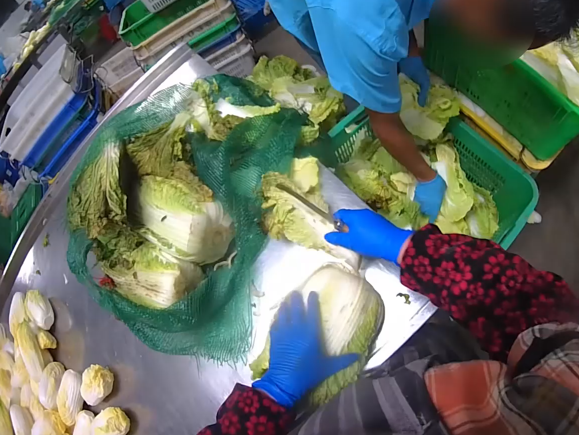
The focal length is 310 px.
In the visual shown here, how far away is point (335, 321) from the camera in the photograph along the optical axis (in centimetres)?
41.8

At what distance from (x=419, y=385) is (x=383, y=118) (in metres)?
0.567

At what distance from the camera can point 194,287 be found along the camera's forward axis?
0.581 m

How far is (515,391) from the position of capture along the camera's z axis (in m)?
0.143

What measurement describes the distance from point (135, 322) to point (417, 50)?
0.951m

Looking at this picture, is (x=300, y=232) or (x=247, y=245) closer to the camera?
(x=300, y=232)

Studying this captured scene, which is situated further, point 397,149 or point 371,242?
point 397,149

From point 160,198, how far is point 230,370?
1.197 feet

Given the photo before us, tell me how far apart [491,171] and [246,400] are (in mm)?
926

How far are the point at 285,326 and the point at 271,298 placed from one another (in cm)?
16.9

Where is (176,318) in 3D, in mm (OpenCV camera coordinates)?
(-207, 181, 507)

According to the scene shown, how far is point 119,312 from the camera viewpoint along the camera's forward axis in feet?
1.591

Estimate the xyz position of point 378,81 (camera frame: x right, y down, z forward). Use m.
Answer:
(0.162, -0.256, 0.521)

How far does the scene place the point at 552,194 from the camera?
1.104 m

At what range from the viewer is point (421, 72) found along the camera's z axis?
0.742 meters

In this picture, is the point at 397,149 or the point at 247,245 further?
the point at 397,149

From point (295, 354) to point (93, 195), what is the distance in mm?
457

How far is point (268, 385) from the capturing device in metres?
0.346

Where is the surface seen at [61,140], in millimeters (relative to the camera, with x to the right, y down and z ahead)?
(-1285, -383, 1317)

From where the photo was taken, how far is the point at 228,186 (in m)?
0.589

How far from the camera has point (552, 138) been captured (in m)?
0.586

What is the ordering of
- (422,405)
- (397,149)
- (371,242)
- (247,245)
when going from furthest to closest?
(397,149)
(247,245)
(371,242)
(422,405)

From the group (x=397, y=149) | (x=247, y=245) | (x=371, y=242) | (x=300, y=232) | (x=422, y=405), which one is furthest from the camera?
(x=397, y=149)
